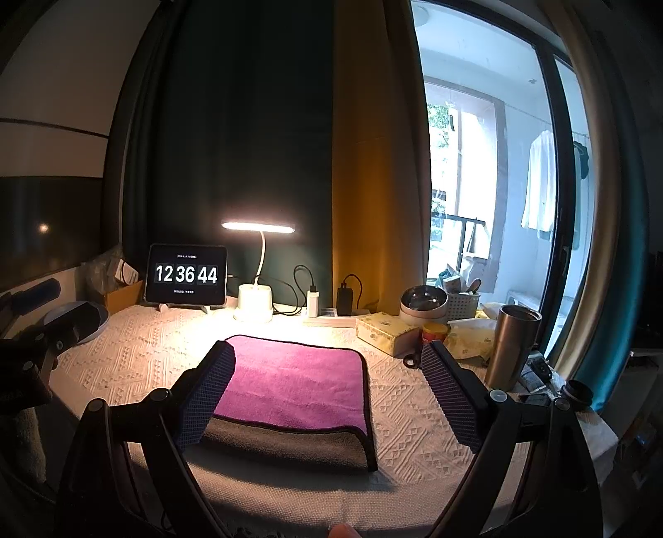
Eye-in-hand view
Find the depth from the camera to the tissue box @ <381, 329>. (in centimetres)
Roughly 53.9 cm
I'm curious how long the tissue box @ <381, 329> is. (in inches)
Roughly 6.0 in
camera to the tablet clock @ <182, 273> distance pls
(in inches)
Roughly 25.7 in
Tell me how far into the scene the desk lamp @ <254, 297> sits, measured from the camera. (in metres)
Roughly 0.666 m
